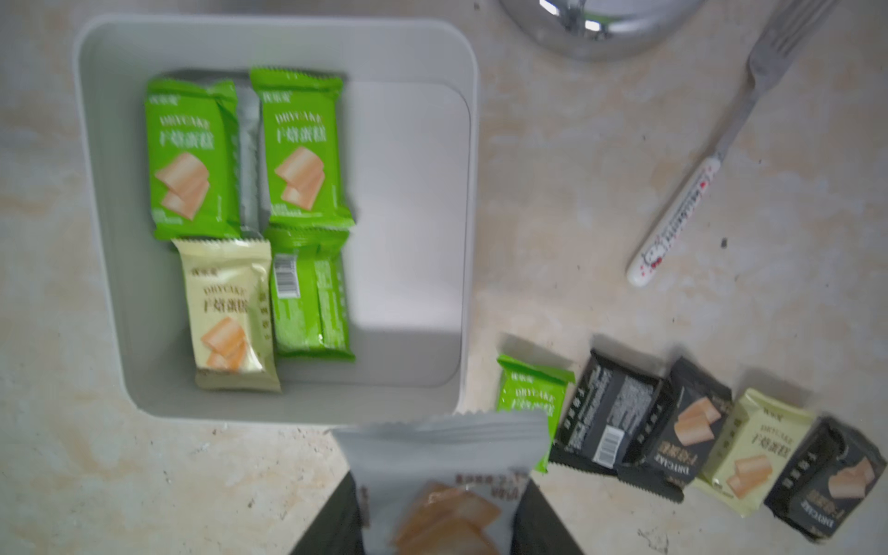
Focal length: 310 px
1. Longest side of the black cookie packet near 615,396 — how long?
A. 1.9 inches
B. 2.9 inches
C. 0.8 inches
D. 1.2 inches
B
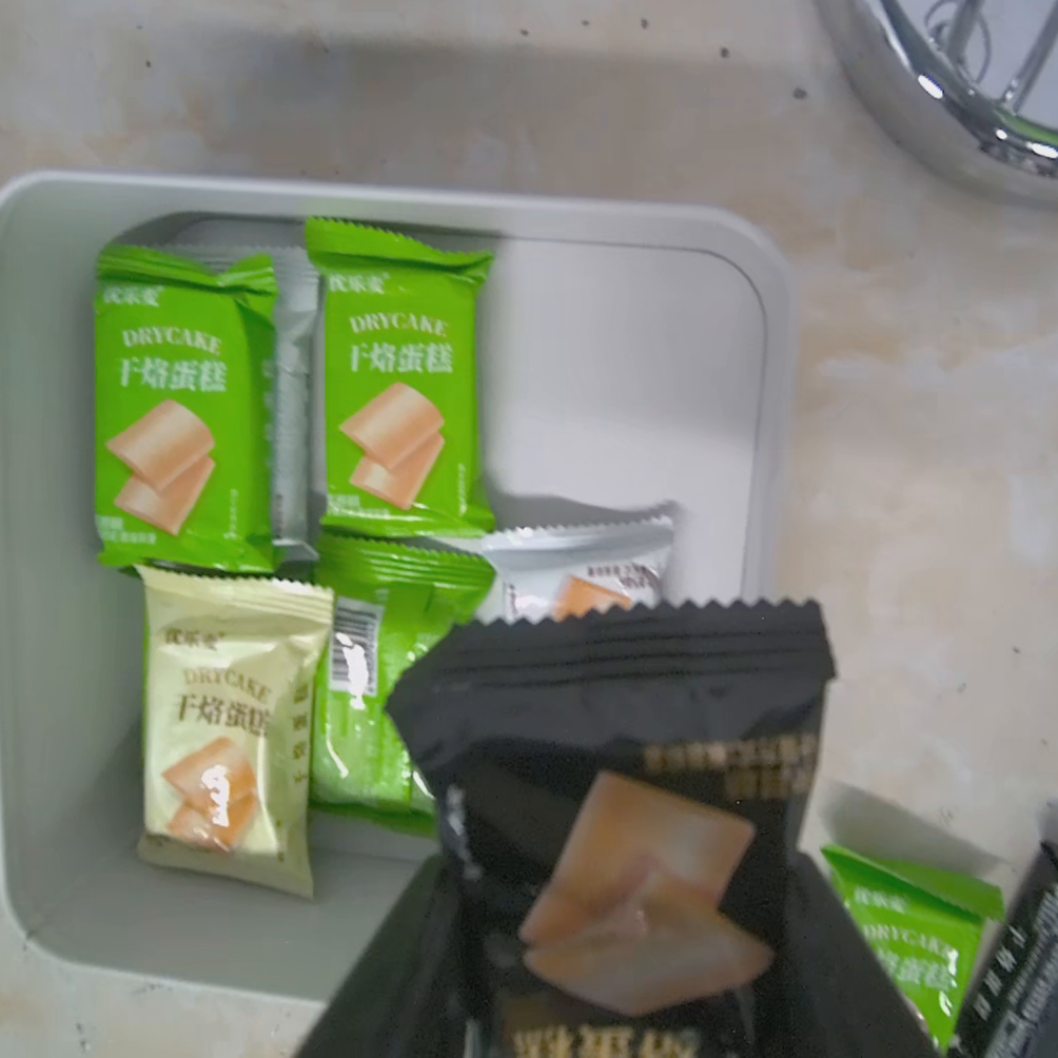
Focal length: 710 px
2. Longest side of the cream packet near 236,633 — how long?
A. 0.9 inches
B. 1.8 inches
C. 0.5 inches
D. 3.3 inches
D
